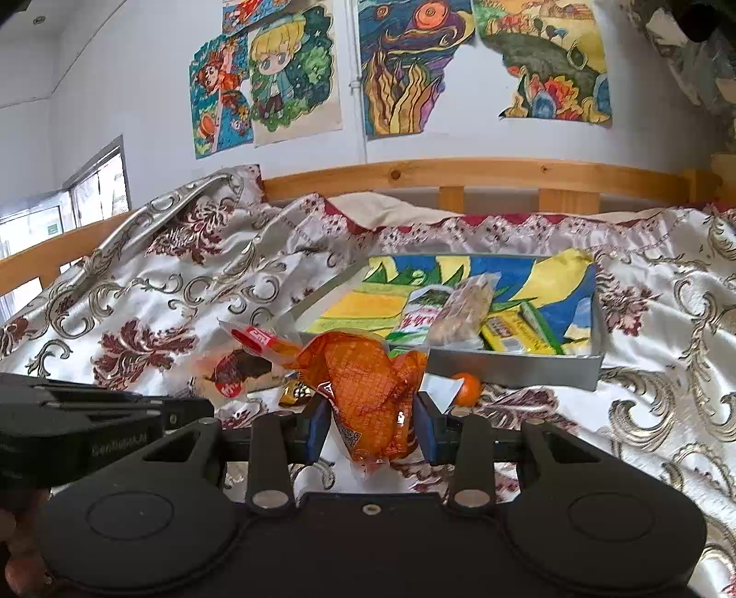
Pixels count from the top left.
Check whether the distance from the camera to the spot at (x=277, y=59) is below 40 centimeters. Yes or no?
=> no
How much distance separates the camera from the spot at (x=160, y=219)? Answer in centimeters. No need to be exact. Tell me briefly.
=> The estimated depth of the spot at (x=160, y=219) from the camera is 52 centimeters.
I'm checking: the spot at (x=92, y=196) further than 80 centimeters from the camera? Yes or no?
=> yes
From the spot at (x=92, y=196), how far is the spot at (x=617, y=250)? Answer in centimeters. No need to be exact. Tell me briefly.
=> A string stretched from the spot at (x=92, y=196) to the spot at (x=617, y=250) would measure 219 centimeters.
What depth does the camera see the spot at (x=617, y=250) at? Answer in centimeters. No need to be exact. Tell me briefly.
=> In this image, the depth of the spot at (x=617, y=250) is roughly 42 centimeters.
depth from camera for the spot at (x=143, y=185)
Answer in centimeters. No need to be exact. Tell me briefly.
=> The spot at (x=143, y=185) appears at a camera distance of 102 centimeters.
